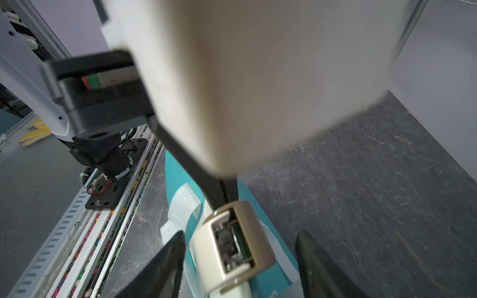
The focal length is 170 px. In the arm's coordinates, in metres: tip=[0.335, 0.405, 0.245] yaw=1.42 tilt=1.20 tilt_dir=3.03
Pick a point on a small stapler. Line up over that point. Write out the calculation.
Small stapler: pixel (232, 247)
Where the gripper would land: (253, 283)
Offset right in the image ≈ -0.003 m
Offset up in the image ≈ -0.008 m (measured parallel to the ground, though from here the point appears above the landing spot)
Image right, in the arm's axes = (cos(yaw), sin(yaw)) = (cos(1.42), sin(1.42)) = (0.150, 0.989)
Image up, in the arm's axes = (-sin(yaw), cos(yaw)) = (-0.989, 0.150)
Move = offset right * image right + offset up * image up = -0.003 * (0.150, 0.989) + (-0.008) * (-0.989, 0.150) = (0.007, -0.004) m
New position = tip + move = (0.335, 0.405) + (0.007, -0.004) = (0.342, 0.401) m
Length of the move = sqrt(0.007^2 + (-0.004)^2) = 0.008 m
Lined up before moving (within 0.02 m)? 0.008 < 0.02, so yes
